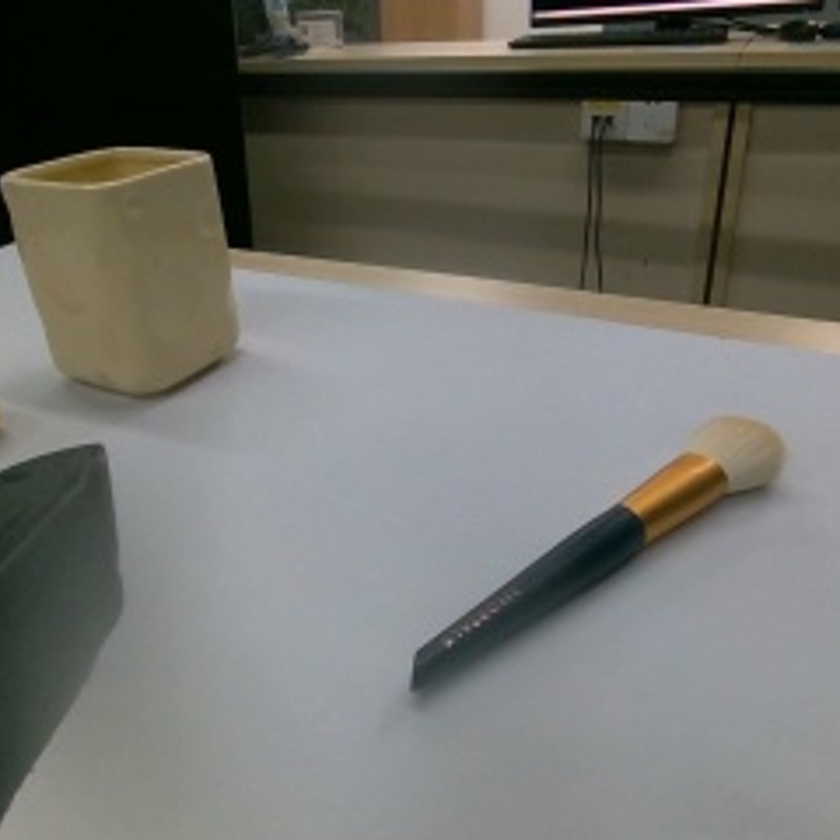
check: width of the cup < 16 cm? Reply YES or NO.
YES.
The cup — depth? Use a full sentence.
The cup is at a depth of 33.8 cm.
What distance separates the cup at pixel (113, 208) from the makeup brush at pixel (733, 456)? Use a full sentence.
Measured point to point, the cup at pixel (113, 208) and the makeup brush at pixel (733, 456) are 28.0 cm apart.
